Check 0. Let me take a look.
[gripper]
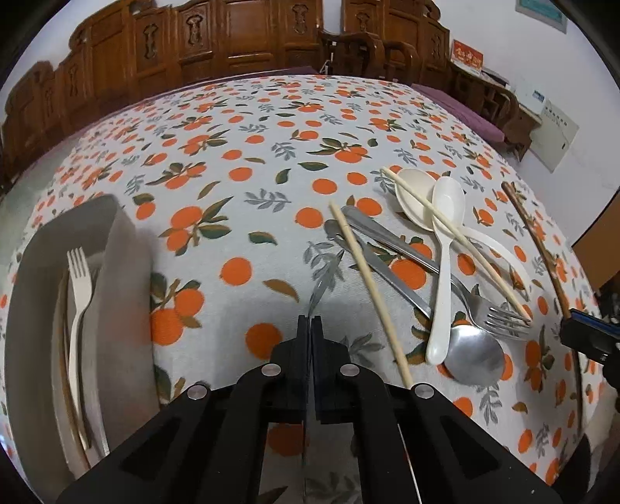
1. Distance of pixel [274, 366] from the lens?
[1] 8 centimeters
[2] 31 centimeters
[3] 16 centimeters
[1] 8 centimeters
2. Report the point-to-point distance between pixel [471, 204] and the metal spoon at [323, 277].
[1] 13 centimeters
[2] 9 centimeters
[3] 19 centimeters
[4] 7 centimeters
[3] 19 centimeters
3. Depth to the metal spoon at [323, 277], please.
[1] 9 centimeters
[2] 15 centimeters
[2] 15 centimeters
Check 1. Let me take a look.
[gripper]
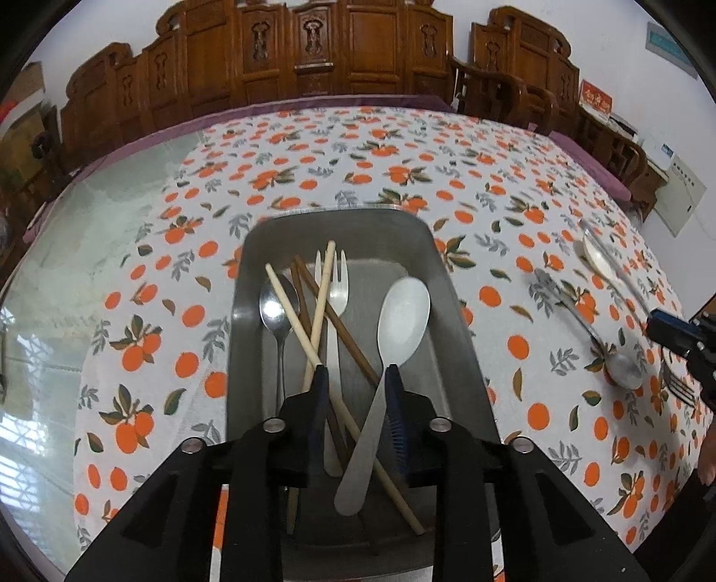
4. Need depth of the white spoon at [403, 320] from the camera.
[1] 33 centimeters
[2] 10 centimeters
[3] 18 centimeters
[3] 18 centimeters
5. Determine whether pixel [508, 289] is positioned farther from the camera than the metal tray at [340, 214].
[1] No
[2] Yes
[2] Yes
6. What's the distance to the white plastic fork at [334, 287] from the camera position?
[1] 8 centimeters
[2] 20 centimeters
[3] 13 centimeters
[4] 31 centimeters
[2] 20 centimeters
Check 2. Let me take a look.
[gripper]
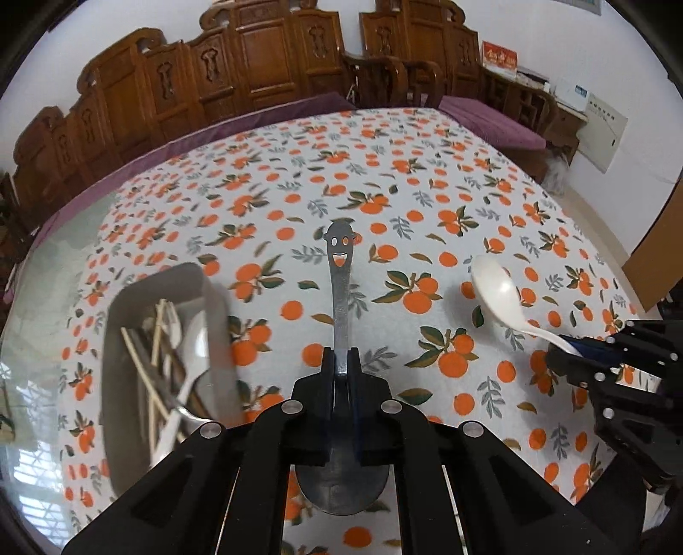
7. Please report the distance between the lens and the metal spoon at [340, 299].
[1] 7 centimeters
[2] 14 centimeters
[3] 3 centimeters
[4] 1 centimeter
[2] 14 centimeters
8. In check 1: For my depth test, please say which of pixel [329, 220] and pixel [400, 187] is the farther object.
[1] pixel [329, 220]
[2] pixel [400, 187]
[2] pixel [400, 187]
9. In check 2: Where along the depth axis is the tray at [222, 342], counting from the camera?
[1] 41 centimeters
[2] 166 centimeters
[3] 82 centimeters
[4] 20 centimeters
[4] 20 centimeters
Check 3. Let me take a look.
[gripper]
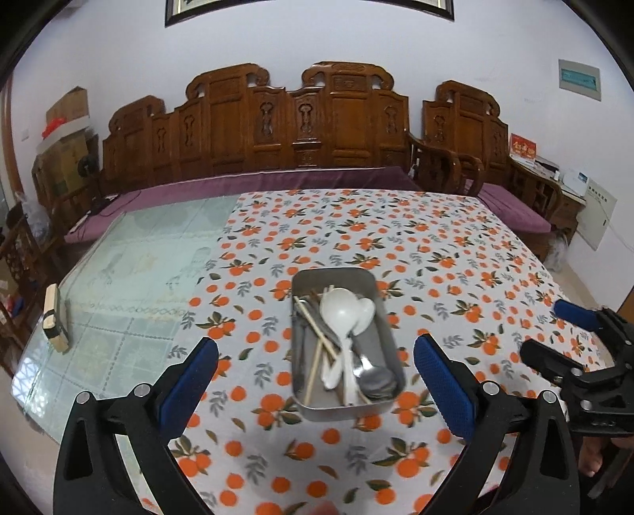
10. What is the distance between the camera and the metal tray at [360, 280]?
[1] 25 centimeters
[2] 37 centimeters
[2] 37 centimeters
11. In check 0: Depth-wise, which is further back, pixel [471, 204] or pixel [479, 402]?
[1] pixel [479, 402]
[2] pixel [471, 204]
[2] pixel [471, 204]
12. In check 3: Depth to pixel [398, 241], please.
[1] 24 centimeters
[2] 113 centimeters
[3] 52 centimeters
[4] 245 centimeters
[3] 52 centimeters
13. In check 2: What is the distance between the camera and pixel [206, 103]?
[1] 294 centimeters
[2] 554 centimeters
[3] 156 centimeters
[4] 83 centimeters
[4] 83 centimeters
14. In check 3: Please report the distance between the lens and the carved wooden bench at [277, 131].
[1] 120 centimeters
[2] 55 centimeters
[1] 120 centimeters
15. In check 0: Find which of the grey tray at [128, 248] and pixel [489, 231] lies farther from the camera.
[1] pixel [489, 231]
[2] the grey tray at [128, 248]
[1] pixel [489, 231]
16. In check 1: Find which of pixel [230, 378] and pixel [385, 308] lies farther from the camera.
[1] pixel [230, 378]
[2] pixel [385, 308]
[2] pixel [385, 308]
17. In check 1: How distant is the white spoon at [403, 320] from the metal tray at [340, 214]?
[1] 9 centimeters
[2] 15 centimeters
[1] 9 centimeters
